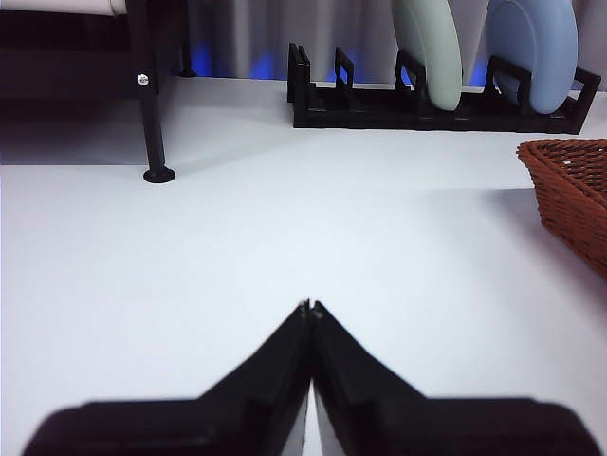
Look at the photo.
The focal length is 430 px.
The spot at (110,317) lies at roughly 25.8cm from the camera.
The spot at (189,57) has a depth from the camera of 68.4cm.
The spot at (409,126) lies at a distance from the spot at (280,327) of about 49.7cm.
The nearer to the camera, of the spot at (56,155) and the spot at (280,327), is the spot at (280,327).
